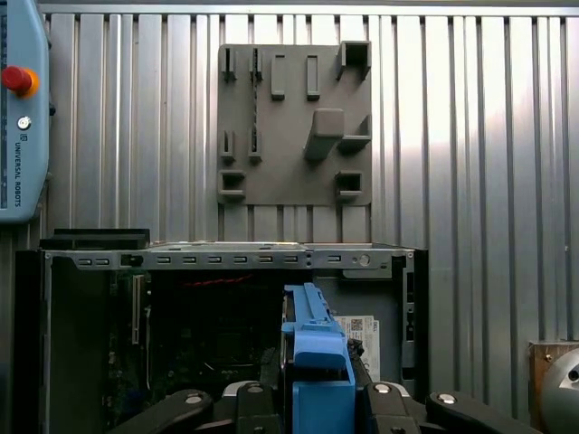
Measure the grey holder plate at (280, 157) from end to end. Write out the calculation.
Real size ≈ 21.3 cm
Edge pixels: (294, 45), (294, 203)
Size in the image = 203 - 45 = 158 px
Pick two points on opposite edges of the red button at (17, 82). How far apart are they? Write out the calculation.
Real size ≈ 2.9 cm
Edge pixels: (17, 67), (17, 92)
Size in the image = 92 - 67 = 25 px
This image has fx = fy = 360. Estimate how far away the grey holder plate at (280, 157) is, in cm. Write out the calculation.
Distance from the camera = focal length * real size / size in the image = 360 * 21.3 / 158 = 48.5 cm
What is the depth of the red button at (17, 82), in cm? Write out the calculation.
Distance from the camera = focal length * real size / size in the image = 360 * 2.9 / 25 = 41.8 cm
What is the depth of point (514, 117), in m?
0.493
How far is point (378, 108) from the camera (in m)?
0.490
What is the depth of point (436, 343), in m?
0.482
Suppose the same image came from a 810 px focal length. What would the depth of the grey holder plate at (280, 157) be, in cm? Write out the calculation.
Distance from the camera = focal length * real size / size in the image = 810 * 21.3 / 158 = 109.2 cm
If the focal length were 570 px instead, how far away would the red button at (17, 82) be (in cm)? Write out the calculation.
Distance from the camera = focal length * real size / size in the image = 570 * 2.9 / 25 = 66.1 cm
